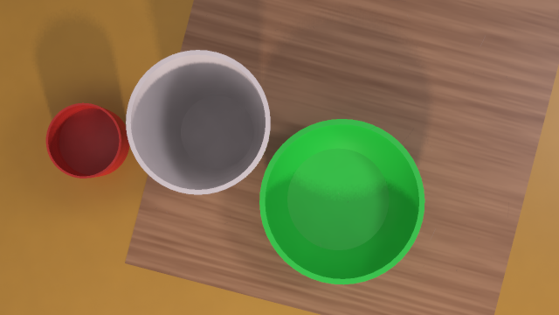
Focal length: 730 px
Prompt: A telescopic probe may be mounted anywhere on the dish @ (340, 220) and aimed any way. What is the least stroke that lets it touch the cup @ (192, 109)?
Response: 10 millimeters

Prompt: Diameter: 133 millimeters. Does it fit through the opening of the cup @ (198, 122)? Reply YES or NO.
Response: NO

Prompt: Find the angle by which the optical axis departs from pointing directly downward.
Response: 1 deg

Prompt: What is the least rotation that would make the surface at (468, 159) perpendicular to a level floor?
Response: 90 deg

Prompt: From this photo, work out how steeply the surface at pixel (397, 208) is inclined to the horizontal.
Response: 50 deg

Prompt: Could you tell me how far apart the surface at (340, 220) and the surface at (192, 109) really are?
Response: 148 millimeters

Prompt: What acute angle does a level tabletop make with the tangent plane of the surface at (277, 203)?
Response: 54 deg

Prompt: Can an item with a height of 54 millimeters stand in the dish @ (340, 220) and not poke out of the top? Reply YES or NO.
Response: NO

